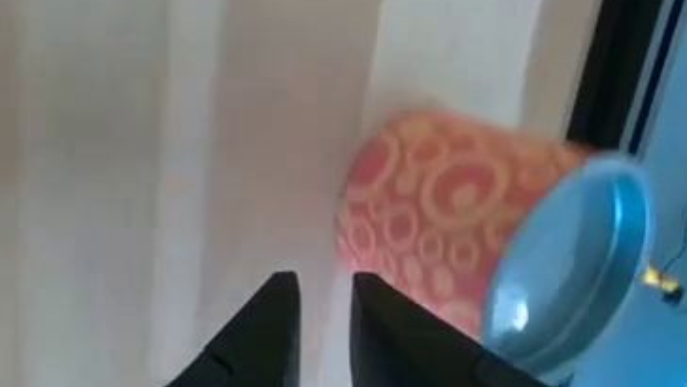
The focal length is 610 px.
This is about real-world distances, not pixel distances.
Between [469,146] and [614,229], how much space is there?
0.141 feet

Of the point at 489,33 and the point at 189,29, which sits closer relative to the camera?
the point at 189,29

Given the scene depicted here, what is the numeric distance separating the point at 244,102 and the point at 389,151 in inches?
1.92

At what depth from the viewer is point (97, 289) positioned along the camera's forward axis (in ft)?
0.451

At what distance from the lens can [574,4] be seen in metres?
0.211

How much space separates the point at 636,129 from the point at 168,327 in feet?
0.601

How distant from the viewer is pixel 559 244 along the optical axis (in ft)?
0.498

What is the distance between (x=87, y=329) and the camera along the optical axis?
139mm

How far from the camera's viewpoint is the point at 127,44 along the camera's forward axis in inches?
4.88

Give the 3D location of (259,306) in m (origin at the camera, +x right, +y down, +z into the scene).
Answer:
(-0.012, 0.016, 0.086)

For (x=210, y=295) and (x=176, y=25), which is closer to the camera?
(x=176, y=25)

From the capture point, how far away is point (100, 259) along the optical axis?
0.136 m

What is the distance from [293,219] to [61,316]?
0.065 m

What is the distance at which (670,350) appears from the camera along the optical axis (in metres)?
2.651

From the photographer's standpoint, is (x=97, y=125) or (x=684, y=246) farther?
(x=684, y=246)

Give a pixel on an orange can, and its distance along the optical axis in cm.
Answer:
(436, 216), 16.0 cm

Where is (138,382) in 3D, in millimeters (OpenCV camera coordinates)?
(-54, 50, 153)

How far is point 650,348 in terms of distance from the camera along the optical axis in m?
2.520
